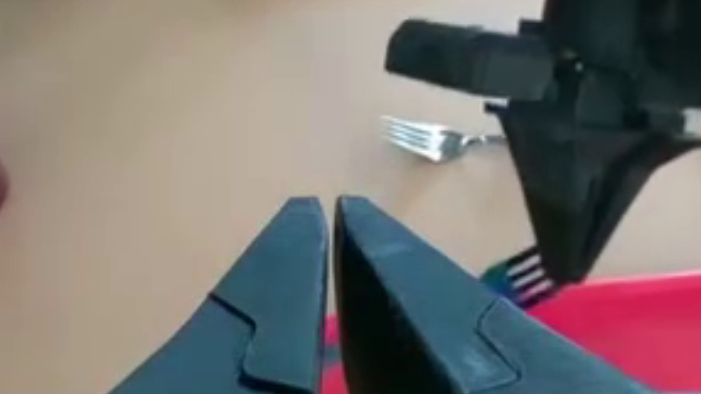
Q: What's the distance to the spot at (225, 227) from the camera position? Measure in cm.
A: 56.0 cm
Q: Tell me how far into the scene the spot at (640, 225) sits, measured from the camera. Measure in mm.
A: 569 mm
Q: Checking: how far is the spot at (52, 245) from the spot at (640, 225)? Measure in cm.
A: 40.4 cm
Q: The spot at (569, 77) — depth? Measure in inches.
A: 11.8 in
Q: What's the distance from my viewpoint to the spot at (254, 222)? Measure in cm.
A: 56.2 cm
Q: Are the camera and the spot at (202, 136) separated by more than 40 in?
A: no
